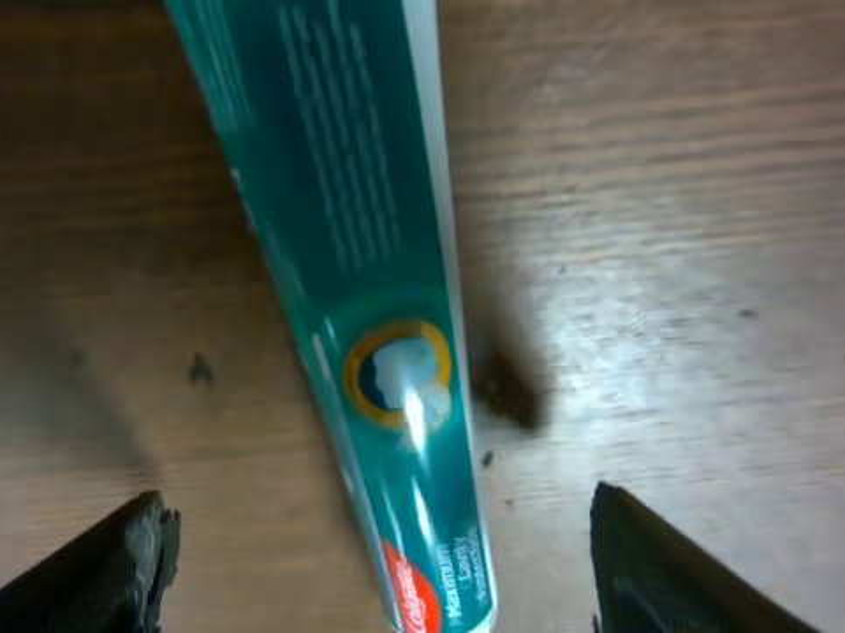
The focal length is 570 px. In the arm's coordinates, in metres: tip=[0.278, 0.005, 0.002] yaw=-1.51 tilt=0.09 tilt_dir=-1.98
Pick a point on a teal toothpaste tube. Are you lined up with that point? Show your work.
Teal toothpaste tube: at (363, 280)
Spot straight below the gripper: (358, 524)
Offset right in the image: about 0.001 m
Offset up in the image: about 0.045 m
Image right, in the arm's axes = (cos(yaw), sin(yaw)) = (cos(-1.51), sin(-1.51)) = (0.061, -0.998)
Image up, in the arm's axes = (-sin(yaw), cos(yaw)) = (0.998, 0.061)
Move = offset right * image right + offset up * image up = 0.001 * (0.061, -0.998) + 0.045 * (0.998, 0.061) = (0.045, 0.002) m
Target = tip + move = (0.278, 0.005) + (0.045, 0.002) = (0.323, 0.007) m
Length of the move = sqrt(0.045^2 + 0.002^2) = 0.045 m
Lined up (within 0.02 m)? 0.045 >= 0.02, so no
